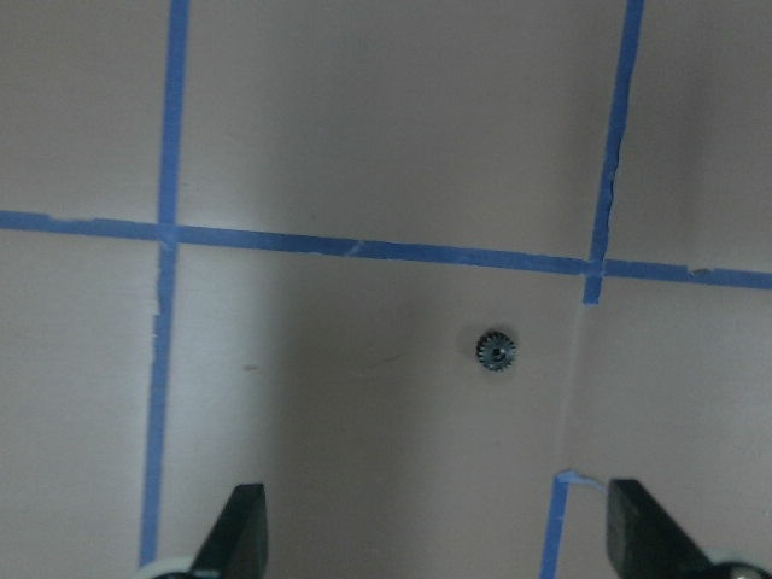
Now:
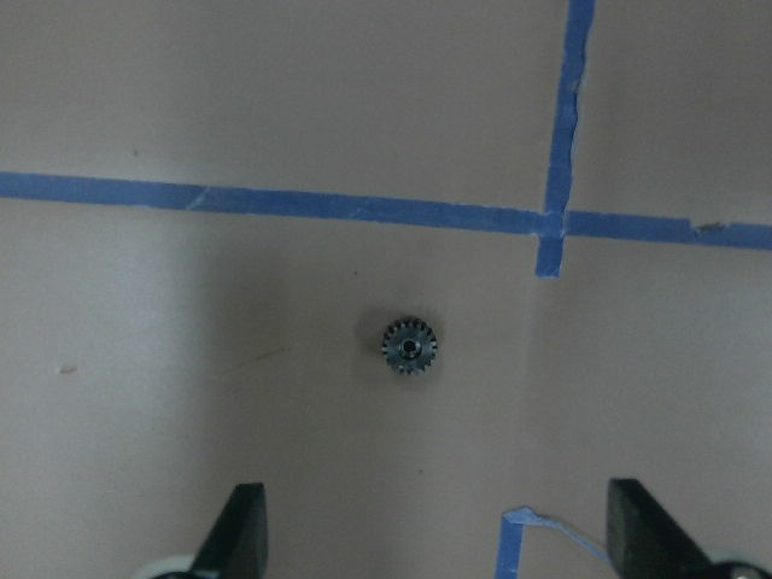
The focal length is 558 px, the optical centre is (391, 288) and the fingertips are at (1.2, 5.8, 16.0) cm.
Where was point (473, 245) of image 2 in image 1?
[540, 282]
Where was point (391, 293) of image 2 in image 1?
[483, 315]
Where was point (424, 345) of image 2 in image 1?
[507, 351]
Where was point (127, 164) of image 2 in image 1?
[307, 225]
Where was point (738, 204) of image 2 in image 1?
[720, 255]
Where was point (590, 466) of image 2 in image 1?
[618, 441]
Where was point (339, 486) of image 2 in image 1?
[440, 455]
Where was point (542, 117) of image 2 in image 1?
[589, 196]
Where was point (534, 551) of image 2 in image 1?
[577, 503]
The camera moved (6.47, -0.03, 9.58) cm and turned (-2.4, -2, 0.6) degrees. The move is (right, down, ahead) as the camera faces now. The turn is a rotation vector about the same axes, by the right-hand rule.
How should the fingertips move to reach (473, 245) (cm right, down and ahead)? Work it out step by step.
In image 1: (540, 282)
Lens distortion: small
Without the rotation = (540, 282) rotated by (2.4, 2, -0.6) degrees = (561, 257)
Parallax in x = 561 − 473 = 88 px
Pixels from centre = 561 − 391 = 170 px
Depth = (focal length × move right − pixels from centre × move ahead) / parallax = (558 × 6.47 − 170 × 9.58) / 88 = (3610.26 − 1628.6) / 88 = 1981.66 / 88 = 22.5 cm
Right of the camera = (x − centre x) × depth / focal length = (473 − 391) × 22.5 / 558 = 3.3 cm
Down from the camera = (y − centre y) × depth / focal length = (245 − 288) × 22.5 / 558 = -1.7 cm
From the fingertips = (right, down, depth) − fingertips = (3.3, -1.7, 22.5) − (1.2, 5.8, 16.0) = (2.1, -7.5, 6.5) cm
Between the fingers? no
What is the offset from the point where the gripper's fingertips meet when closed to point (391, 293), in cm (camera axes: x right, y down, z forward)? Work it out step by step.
In image 1: (483, 315)
Lens distortion: small
Without the rotation = (483, 315) rotated by (2.4, 2, -0.6) degrees = (503, 291)
Parallax in x = 503 − 391 = 112 px
Pixels from centre = 503 − 391 = 112 px
Depth = (focal length × move right − pixels from centre × move ahead) / parallax = (558 × 6.47 − 112 × 9.58) / 112 = (3610.26 − 1072.96) / 112 = 2537.3 / 112 = 22.7 cm
Right of the camera = (x − centre x) × depth / focal length = (391 − 391) × 22.7 / 558 = 0.0 cm
Down from the camera = (y − centre y) × depth / focal length = (293 − 288) × 22.7 / 558 = 0.2 cm
From the fingertips = (right, down, depth) − fingertips = (0.0, 0.2, 22.7) − (1.2, 5.8, 16.0) = (-1.2, -5.6, 6.7) cm
Between the fingers? no
